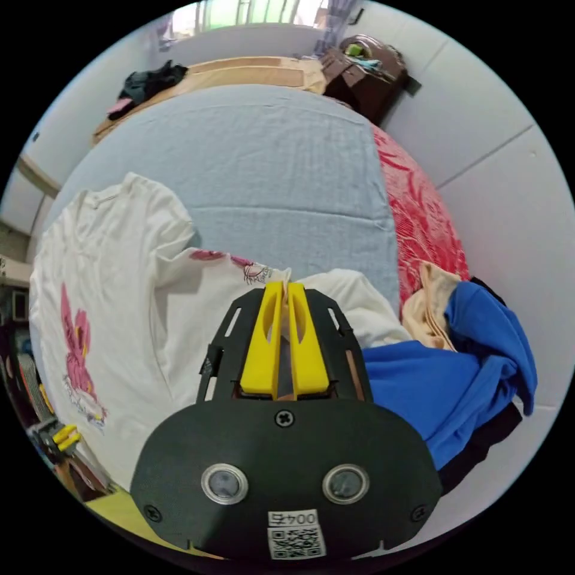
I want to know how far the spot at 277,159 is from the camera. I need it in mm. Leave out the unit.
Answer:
224
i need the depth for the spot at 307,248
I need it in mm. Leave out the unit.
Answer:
232
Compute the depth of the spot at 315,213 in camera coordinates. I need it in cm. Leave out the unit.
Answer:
23.4
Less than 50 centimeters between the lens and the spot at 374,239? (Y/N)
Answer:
Y
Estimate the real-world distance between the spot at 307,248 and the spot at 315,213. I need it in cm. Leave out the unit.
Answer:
5.7
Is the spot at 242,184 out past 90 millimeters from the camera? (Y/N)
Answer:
Y
